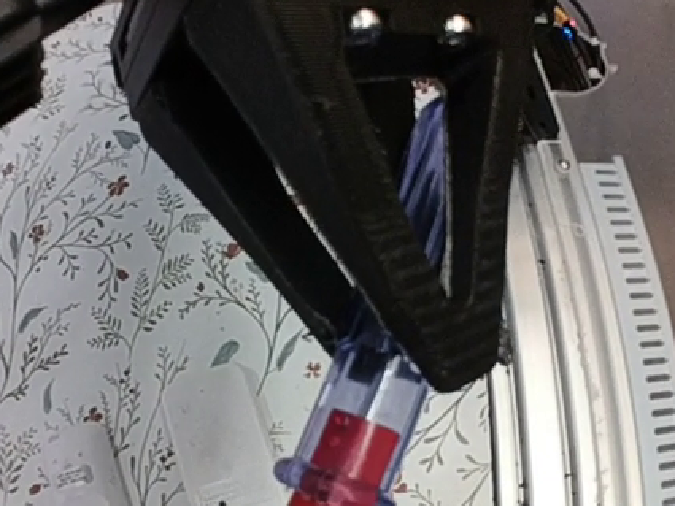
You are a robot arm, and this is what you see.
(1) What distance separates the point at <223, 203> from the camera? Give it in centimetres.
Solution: approx. 10.5 cm
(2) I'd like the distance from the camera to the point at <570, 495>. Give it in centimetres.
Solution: approx. 26.3 cm
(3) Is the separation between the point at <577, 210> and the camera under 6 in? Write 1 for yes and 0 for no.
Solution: 0
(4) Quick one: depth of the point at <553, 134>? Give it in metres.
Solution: approx. 0.375 m
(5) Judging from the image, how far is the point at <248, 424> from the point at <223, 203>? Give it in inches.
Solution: approx. 8.8 in
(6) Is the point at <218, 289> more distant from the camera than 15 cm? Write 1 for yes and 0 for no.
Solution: 1
